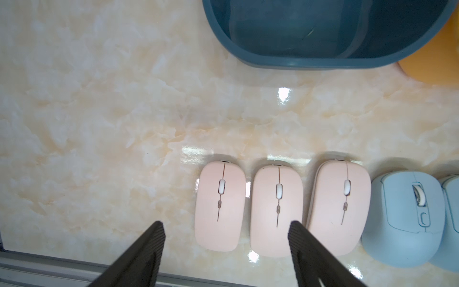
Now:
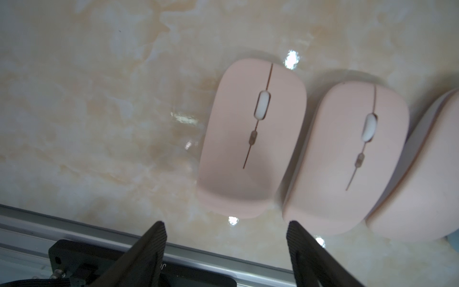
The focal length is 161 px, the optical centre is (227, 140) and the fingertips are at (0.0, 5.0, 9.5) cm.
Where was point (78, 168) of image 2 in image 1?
[123, 229]
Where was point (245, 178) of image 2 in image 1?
[220, 226]
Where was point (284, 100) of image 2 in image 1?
[233, 182]
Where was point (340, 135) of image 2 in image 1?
[265, 197]
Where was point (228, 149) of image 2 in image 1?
[208, 211]
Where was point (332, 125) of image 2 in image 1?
[260, 192]
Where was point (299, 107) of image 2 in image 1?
[241, 184]
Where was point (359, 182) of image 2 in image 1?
[282, 221]
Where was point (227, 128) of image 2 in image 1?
[206, 199]
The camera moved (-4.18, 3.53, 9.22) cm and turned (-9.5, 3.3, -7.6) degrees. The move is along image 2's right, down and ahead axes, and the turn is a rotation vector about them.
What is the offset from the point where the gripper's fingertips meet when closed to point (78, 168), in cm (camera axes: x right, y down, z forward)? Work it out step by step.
Match in image 1: (123, 229)
Lens distortion: small
Without the rotation = (123, 229) rotated by (9.5, -3.3, 7.6) degrees = (108, 185)
Shift in x = 108 - 78 = 30 px
Pixels from centre = 108 - 227 = -119 px
Depth = (focal length * move right - pixels from centre * move ahead) / shift = (161 * (-4.18) - (-119) * 9.22) / 30 = (-672.98 - (-1097.18)) / 30 = 424.2 / 30 = 14.1 cm
Right of the camera = (x - centre x) * depth / focal length = (78 - 227) * 14.1 / 161 = -13.0 cm
Down from the camera = (y - centre y) * depth / focal length = (168 - 140) * 14.1 / 161 = 2.5 cm
Offset = (right, down, depth) - fingertips = (-13.0, 2.5, 14.1) - (0.0, 5.0, 9.5) = (-13.0, -2.5, 4.6) cm
Would the fingertips close on that exact spot? no
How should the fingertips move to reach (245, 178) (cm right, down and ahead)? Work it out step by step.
Match in image 1: (220, 226)
Lens distortion: small
Without the rotation = (220, 226) rotated by (9.5, -3.3, 7.6) degrees = (203, 193)
Shift in x = 203 - 245 = -42 px
Pixels from centre = 203 - 227 = -24 px
Depth = (focal length * move right - pixels from centre * move ahead) / shift = (161 * (-4.18) - (-24) * 9.22) / (-42) = (-672.98 - (-221.28)) / (-42) = -451.7 / (-42) = 10.8 cm
Right of the camera = (x - centre x) * depth / focal length = (245 - 227) * 10.8 / 161 = 1.2 cm
Down from the camera = (y - centre y) * depth / focal length = (178 - 140) * 10.8 / 161 = 2.5 cm
Offset = (right, down, depth) - fingertips = (1.2, 2.5, 10.8) - (0.0, 5.0, 9.5) = (1.2, -2.5, 1.3) cm
Would the fingertips close on that exact spot? no
